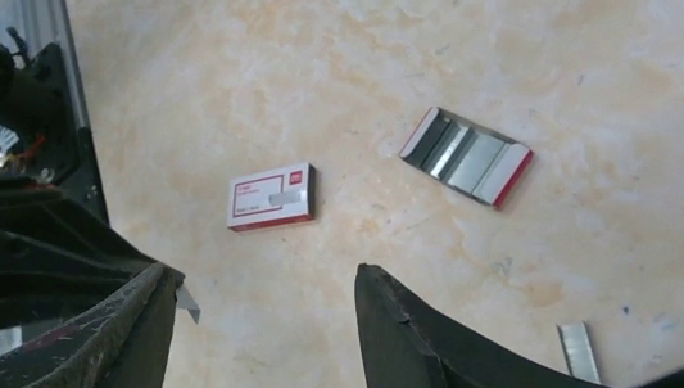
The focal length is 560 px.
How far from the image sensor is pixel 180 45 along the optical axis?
1.705 feet

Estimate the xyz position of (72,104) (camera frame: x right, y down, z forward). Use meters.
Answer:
(-0.286, -0.095, 0.562)

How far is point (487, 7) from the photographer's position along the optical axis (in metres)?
0.382

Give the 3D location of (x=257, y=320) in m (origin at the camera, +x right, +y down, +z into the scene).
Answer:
(-0.059, 0.087, 0.379)

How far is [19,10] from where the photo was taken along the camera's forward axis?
702 mm

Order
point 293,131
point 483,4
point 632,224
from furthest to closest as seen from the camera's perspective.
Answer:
1. point 293,131
2. point 483,4
3. point 632,224

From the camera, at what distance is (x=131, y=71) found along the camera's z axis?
0.543 meters

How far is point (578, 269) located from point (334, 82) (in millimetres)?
212

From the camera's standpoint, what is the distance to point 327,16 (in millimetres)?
445

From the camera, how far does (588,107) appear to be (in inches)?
12.99

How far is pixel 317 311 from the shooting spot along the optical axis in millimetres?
360

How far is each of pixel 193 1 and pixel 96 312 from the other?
493mm

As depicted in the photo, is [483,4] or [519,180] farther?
[483,4]

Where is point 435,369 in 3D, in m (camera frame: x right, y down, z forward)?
(0.013, 0.025, 0.082)

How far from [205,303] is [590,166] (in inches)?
10.56

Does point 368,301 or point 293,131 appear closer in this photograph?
point 368,301

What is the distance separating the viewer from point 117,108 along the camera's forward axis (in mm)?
532

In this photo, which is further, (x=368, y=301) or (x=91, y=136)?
(x=91, y=136)

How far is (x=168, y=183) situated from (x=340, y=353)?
0.717ft

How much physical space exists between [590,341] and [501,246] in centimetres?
6.6

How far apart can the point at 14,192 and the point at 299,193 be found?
18.3 cm

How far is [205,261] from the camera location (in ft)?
1.367

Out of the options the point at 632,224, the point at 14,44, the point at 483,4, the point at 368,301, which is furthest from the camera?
the point at 14,44
